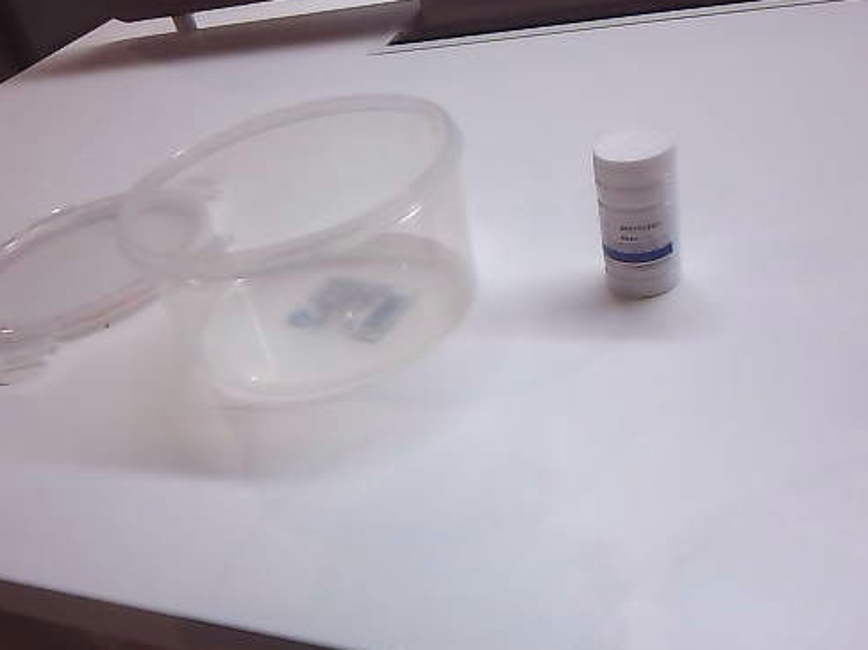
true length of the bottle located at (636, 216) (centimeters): 7
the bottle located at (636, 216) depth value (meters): 0.33
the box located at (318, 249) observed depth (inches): 12
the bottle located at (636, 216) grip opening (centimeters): 3
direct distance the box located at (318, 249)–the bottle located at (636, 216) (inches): 5
